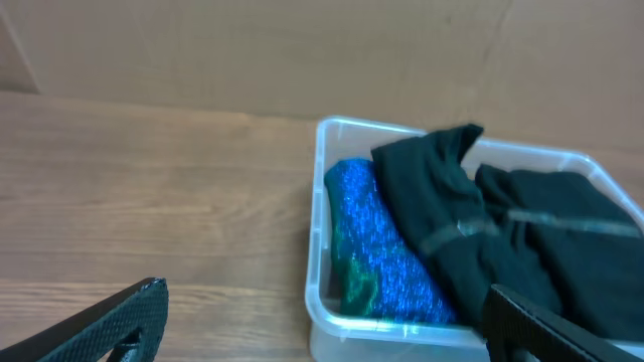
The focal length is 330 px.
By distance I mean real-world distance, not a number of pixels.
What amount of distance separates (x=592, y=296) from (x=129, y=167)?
58.6 cm

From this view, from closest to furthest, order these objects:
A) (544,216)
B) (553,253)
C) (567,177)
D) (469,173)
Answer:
(553,253) < (544,216) < (567,177) < (469,173)

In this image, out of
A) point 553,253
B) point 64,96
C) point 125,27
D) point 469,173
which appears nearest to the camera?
point 553,253

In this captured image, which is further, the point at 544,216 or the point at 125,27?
the point at 125,27

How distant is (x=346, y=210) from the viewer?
32.2cm

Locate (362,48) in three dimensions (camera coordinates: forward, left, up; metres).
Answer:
(0.585, -0.069, 0.240)

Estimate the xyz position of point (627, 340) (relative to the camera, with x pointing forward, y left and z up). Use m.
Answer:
(0.266, -0.248, -0.129)

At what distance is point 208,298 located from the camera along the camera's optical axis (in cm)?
36.9

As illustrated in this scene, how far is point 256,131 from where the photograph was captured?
0.610m

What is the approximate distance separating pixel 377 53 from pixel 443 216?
39.7 centimetres

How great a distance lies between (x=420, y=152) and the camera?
337mm

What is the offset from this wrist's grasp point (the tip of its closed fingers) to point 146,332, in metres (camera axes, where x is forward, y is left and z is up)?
(-0.009, 0.046, -0.006)

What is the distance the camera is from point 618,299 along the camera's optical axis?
28.6 centimetres

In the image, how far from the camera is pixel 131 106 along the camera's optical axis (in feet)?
2.001

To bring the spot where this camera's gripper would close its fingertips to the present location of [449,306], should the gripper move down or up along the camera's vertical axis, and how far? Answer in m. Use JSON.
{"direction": "down", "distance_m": 0.065}

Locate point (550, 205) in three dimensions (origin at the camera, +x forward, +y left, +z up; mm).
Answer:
(350, -245, -25)

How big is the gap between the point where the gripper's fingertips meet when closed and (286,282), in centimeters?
31.8

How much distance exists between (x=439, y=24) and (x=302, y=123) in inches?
11.93

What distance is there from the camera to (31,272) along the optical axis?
0.361 metres

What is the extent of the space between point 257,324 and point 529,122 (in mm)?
698

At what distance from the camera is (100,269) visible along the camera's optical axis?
373 millimetres

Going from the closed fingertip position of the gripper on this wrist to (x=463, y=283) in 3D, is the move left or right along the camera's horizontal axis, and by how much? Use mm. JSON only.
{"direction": "right", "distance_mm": 109}

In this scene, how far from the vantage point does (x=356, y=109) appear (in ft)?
2.180

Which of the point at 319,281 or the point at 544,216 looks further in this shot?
the point at 544,216

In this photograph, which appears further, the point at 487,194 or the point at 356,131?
the point at 356,131

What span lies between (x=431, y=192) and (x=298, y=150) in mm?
321

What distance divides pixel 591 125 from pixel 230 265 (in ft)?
2.681
